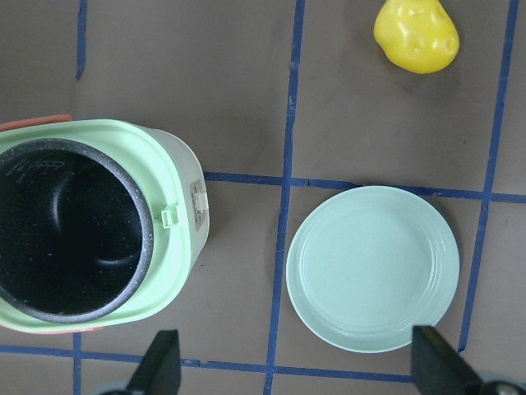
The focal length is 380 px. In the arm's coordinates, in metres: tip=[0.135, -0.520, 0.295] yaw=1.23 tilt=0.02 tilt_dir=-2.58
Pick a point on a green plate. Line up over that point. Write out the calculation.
Green plate: at (373, 265)
Spot straight below the gripper: (280, 226)
Error right in the image ≈ 0.112 m
Error up in the image ≈ -0.048 m
Image right, in the arm's axes = (cos(yaw), sin(yaw)) = (cos(1.23), sin(1.23)) = (0.334, 0.942)
Image up, in the arm's axes = (-sin(yaw), cos(yaw)) = (-0.942, 0.334)
Move = error right × image right + error up × image up = 0.112 × (0.334, 0.942) + (-0.048) × (-0.942, 0.334) = (0.083, 0.089) m
Target = tip + move = (0.135, -0.520) + (0.083, 0.089) = (0.218, -0.431) m
Length of the move = √(0.083² + 0.089²) = 0.122 m
Lined up before the move (within 0.02 m)? 0.122 ≥ 0.02, so no
